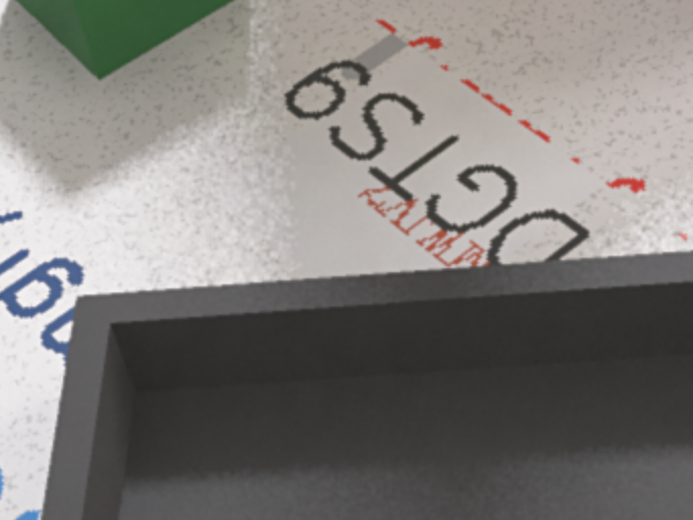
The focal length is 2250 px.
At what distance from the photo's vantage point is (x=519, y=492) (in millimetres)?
409

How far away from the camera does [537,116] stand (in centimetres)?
47.6

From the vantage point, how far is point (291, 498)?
0.42 meters

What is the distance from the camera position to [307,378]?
0.43m

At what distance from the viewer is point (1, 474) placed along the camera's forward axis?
0.43 metres

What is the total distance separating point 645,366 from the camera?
42.3 centimetres

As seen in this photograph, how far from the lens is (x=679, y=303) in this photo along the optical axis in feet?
1.35

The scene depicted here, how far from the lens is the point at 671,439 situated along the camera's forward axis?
411 mm
